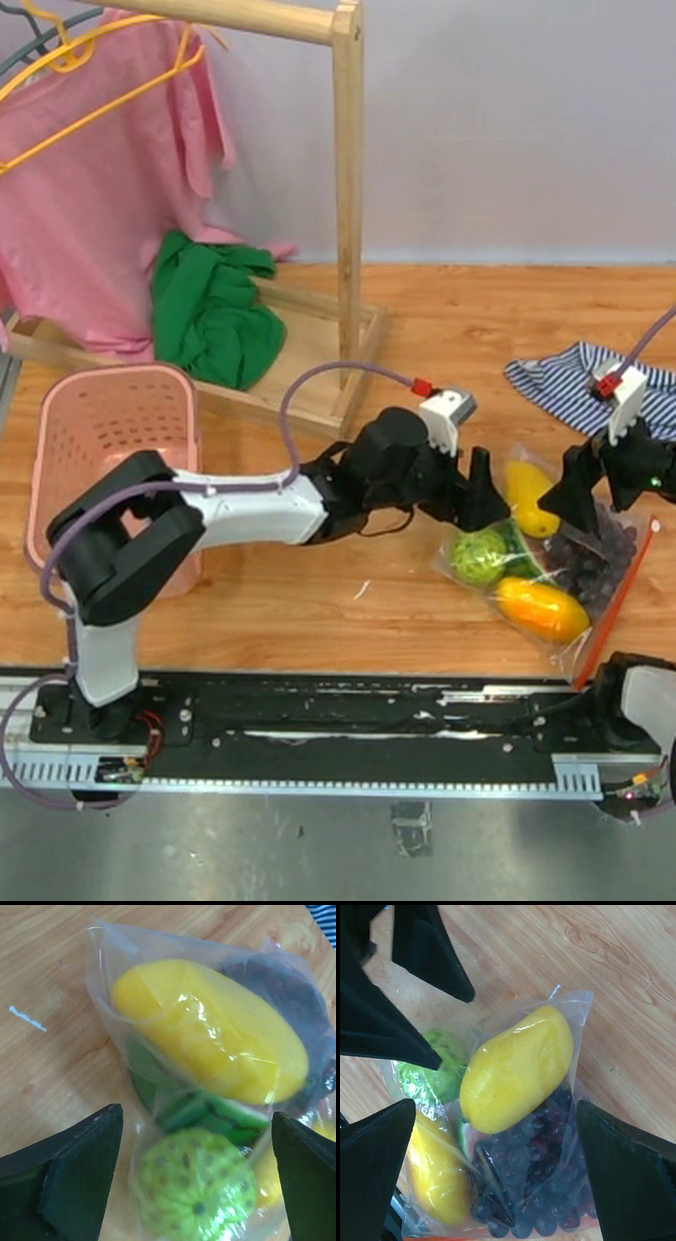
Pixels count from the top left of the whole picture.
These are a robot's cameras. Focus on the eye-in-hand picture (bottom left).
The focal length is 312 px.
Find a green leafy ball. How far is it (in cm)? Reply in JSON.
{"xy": [191, 1185], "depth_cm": 17.1}
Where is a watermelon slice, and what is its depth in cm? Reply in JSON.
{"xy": [208, 1113], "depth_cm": 19.1}
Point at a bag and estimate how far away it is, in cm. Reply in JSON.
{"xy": [200, 1042], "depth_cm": 15.9}
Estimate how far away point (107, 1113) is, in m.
0.132
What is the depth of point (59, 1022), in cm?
21.9
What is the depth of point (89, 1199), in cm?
10.8
